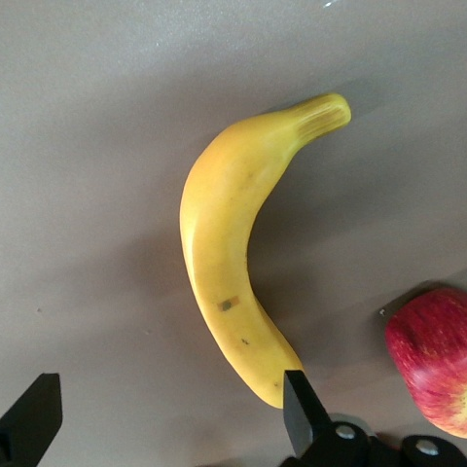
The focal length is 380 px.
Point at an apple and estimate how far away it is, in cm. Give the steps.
Location: (447, 335)
Edges: (446, 287), (446, 431)
Apparent size = 431 - 287 = 144 px
Actual size: about 7.6 cm
Depth = focal length * actual size / apparent size = 380 * 7.6 / 144 = 20.1 cm
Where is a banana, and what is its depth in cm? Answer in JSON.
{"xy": [237, 170], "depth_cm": 16.2}
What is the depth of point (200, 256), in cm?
17.8
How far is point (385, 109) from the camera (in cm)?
18.2
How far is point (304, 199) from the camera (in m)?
0.205
